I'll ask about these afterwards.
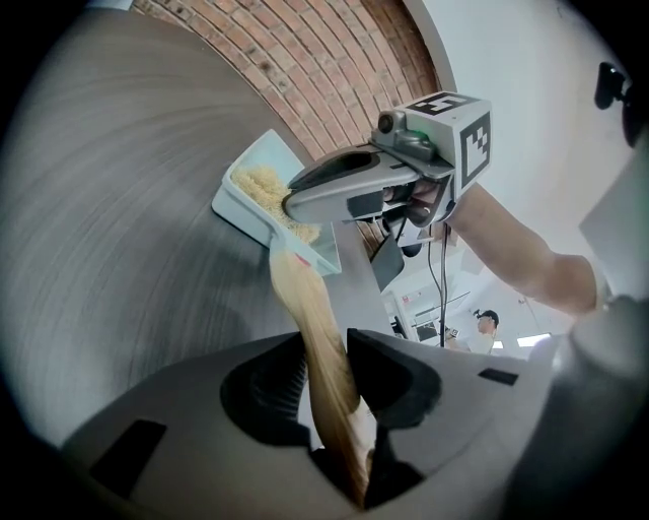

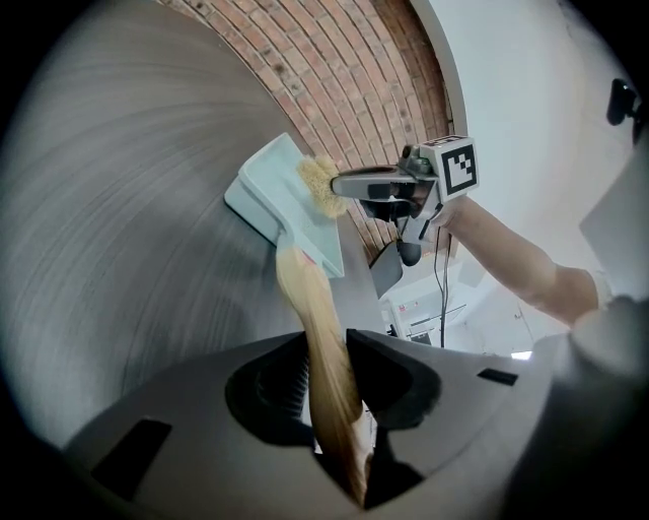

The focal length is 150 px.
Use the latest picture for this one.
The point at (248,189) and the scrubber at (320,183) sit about 11 centimeters from each other.
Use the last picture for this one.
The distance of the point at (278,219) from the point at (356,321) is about 25 centimeters.
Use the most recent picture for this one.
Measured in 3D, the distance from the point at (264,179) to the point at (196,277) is 15 centimeters.
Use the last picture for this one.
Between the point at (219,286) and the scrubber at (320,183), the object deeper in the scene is the scrubber at (320,183).
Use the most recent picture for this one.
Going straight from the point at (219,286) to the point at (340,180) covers 18 centimeters.
